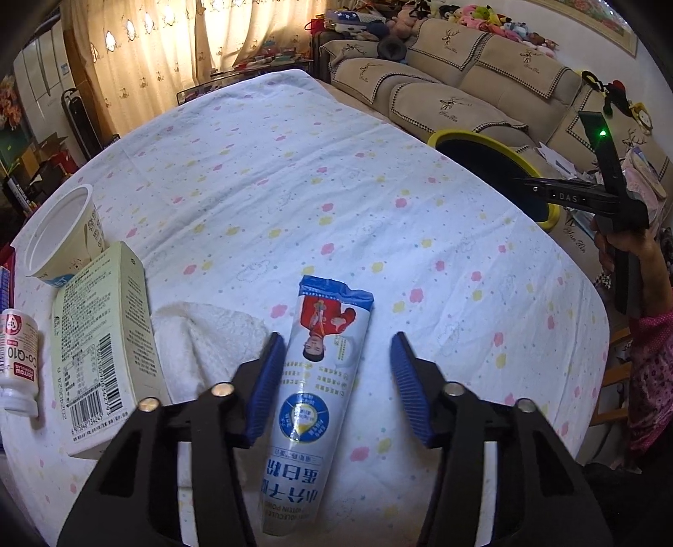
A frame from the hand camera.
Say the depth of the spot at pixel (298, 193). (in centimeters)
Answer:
18.6 cm.
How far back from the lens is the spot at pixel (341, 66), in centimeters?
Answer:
147.2 cm.
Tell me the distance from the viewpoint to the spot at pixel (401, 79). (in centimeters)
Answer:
116.2 cm.
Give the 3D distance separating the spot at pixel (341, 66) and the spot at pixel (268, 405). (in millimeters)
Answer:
2145 mm.
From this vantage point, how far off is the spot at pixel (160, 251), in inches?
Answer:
6.1 in.
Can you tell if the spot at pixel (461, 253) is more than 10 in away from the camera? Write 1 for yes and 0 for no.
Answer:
0
